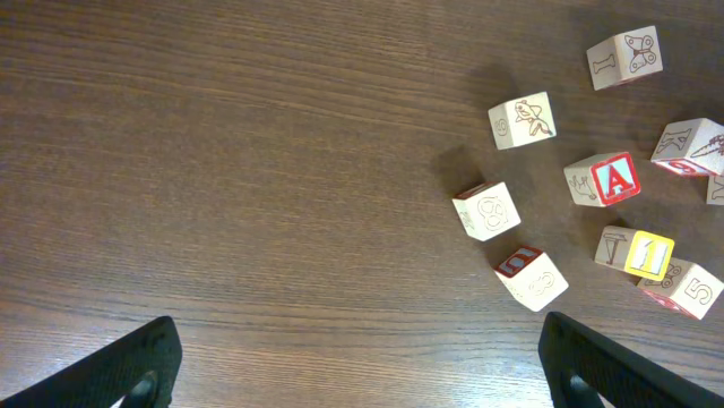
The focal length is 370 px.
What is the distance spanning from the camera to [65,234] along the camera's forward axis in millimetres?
258

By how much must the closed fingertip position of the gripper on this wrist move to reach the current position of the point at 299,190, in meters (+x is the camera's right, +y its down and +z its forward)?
(-0.045, -0.044, 0.171)

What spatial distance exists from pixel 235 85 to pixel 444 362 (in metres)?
0.255

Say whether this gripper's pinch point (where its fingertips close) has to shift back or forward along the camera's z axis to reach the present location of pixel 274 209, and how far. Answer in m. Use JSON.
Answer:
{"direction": "forward", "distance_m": 0.171}

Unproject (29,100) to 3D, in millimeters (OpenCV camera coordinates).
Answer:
(-231, -73, 253)

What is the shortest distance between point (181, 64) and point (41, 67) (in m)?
0.095

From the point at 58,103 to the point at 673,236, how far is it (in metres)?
0.467

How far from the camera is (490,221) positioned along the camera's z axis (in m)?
0.243

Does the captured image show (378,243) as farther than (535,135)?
Yes

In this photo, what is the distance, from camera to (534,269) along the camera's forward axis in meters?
0.247

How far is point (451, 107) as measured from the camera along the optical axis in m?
0.270

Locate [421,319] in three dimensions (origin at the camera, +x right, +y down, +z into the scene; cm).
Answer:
(4.4, 8.5, 27.6)

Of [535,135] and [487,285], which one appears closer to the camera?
[535,135]

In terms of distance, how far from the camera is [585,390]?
82 mm

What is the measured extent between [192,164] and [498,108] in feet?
0.714

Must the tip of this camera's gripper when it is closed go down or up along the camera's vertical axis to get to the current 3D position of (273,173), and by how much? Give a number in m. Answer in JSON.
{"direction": "up", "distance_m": 0.057}

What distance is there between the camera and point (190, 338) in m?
0.267

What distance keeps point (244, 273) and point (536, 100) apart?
235 mm

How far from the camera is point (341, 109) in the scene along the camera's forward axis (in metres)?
0.265

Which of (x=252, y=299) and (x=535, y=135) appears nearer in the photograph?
(x=535, y=135)

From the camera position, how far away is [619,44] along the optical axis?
0.796 feet

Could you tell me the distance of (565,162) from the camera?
27.6 centimetres

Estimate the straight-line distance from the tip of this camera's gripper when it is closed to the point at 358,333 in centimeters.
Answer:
18.9

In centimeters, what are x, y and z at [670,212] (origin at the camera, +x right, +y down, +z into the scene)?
(24.0, 0.5, 28.3)

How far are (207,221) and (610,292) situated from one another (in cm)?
31.1
